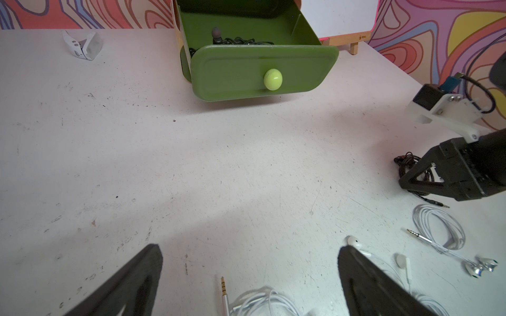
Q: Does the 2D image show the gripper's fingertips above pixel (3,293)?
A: yes
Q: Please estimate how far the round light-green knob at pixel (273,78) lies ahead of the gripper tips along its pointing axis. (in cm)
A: 17.3 centimeters
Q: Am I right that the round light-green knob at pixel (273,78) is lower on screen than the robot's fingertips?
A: no
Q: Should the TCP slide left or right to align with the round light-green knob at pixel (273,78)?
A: right
